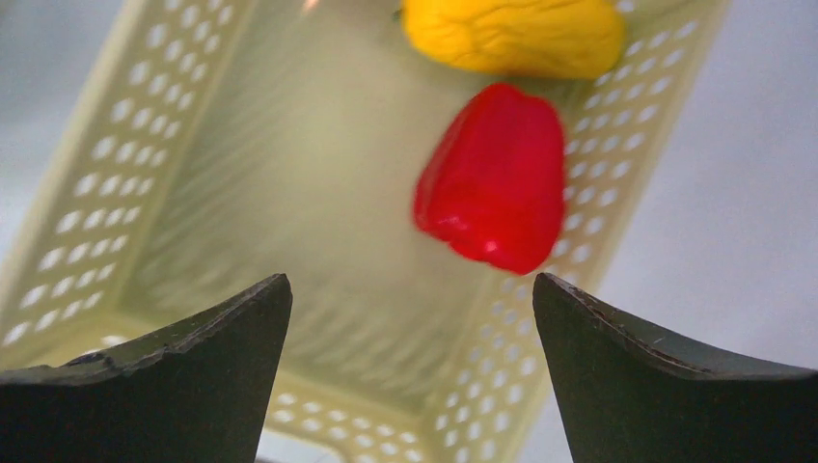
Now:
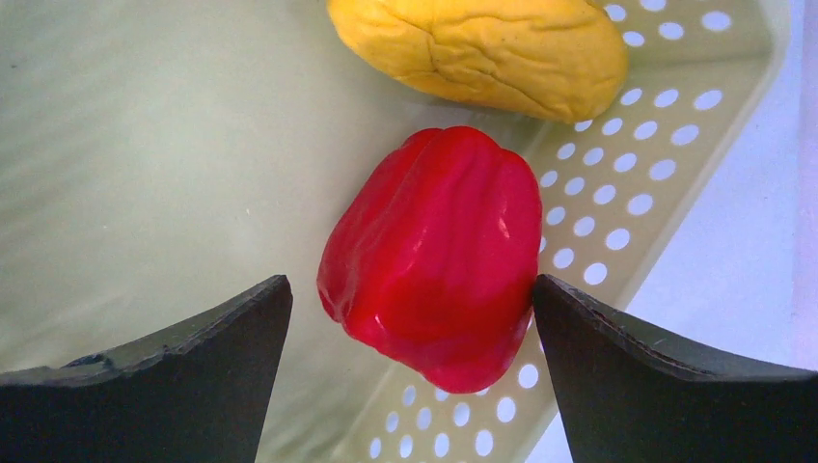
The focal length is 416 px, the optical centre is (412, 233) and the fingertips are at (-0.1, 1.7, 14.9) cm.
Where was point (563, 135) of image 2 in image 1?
[590, 91]
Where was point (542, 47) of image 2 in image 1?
[549, 20]
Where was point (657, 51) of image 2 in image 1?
[644, 10]
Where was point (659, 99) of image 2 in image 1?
[653, 42]
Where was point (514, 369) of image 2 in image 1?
[571, 254]
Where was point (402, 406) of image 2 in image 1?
[492, 318]
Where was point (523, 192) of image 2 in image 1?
[544, 122]
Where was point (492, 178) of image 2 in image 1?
[518, 116]
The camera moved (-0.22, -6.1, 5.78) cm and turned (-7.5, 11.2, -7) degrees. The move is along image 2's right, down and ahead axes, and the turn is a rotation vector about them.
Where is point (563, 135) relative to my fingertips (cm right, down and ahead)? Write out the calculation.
Match in image 1: (590, 91)
Lens distortion: small
With the camera's turn undone = (590, 91) rotated by (7.5, -11.2, 7) degrees = (525, 57)
Disparity in y = 57 - 135 = -78 px
Pixels from centre = 57 - 233 = -176 px
Depth = (focal length × move down - pixels from centre × move ahead) / disparity = (416 × (-6.1) - (-176) × 5.78) / (-78) = (-2537.6 - (-1017.28)) / (-78) = -1520.32 / (-78) = 19.5 cm
Right of the camera = (x - centre x) × depth / focal length = (563 - 412) × 19.5 / 416 = 7.1 cm
Down from the camera = (y - centre y) × depth / focal length = (135 - 233) × 19.5 / 416 = -4.6 cm
From the fingertips = (right, down, depth) - fingertips = (7.1, -4.6, 19.5) - (-0.1, 1.7, 14.9) = (7.2, -6.3, 4.6) cm
Would the fingertips close on that exact spot? no
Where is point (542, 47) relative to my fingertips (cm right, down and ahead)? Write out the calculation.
Match in image 1: (549, 20)
Lens distortion: small
With the camera's turn undone = (549, 20) rotated by (7.5, -11.2, 7) degrees = (499, -26)
Disparity in y = -26 - 47 = -73 px
Pixels from centre = -26 - 233 = -259 px
Depth = (focal length × move down - pixels from centre × move ahead) / disparity = (416 × (-6.1) - (-259) × 5.78) / (-73) = (-2537.6 - (-1497.02)) / (-73) = -1040.58 / (-73) = 14.3 cm
Right of the camera = (x - centre x) × depth / focal length = (542 - 412) × 14.3 / 416 = 4.5 cm
Down from the camera = (y - centre y) × depth / focal length = (47 - 233) × 14.3 / 416 = -6.4 cm
From the fingertips = (right, down, depth) - fingertips = (4.5, -6.4, 14.3) - (-0.1, 1.7, 14.9) = (4.6, -8.1, -0.6) cm
Would the fingertips close on that exact spot? no
